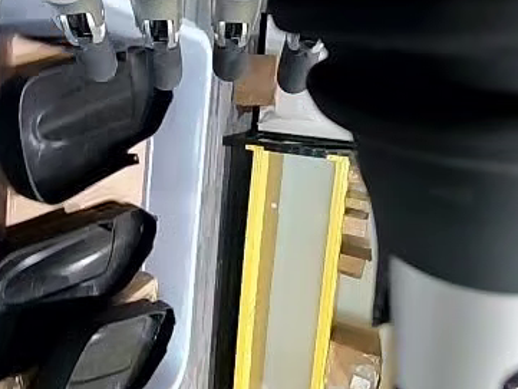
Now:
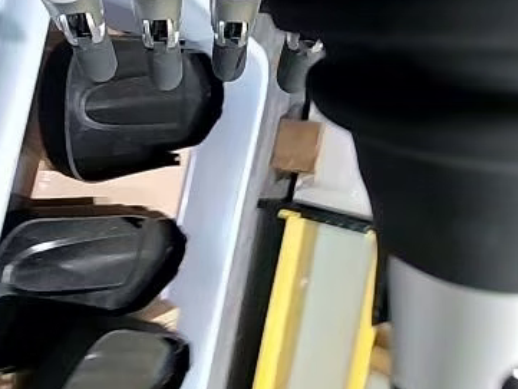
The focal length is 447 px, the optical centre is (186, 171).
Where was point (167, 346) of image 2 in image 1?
[151, 319]
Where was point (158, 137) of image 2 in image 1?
[113, 135]
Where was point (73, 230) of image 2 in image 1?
[51, 240]
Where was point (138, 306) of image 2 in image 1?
[121, 285]
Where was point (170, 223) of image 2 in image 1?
[138, 211]
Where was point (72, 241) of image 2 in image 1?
[51, 252]
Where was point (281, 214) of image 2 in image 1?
[248, 148]
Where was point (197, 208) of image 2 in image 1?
[161, 189]
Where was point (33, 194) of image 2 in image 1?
[7, 221]
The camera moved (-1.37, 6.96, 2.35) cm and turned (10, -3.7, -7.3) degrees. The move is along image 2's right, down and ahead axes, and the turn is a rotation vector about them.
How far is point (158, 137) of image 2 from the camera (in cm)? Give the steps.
In image 1: (113, 135)
Lens distortion: small
Corrected for the turn = (113, 135) rotated by (-10, 3.7, 7.3) degrees = (143, 206)
Disparity in y = 206 - 137 = 69 px
Pixels from centre = 206 - 171 = 35 px
Depth = (focal length * move down - pixels from centre * move ahead) / disparity = (447 * 6.96 - 35 * 2.35) / 69 = (3111.12 - 82.25) / 69 = 3028.87 / 69 = 43.9 cm
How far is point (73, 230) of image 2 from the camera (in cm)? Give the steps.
In image 1: (51, 240)
Lens distortion: small
Corrected for the turn = (51, 240) rotated by (-10, 3.7, 7.3) degrees = (64, 304)
Disparity in y = 304 - 230 = 74 px
Pixels from centre = 304 - 171 = 133 px
Depth = (focal length * move down - pixels from centre * move ahead) / disparity = (447 * 6.96 - 133 * 2.35) / 74 = (3111.12 - 312.55) / 74 = 2798.57 / 74 = 37.8 cm
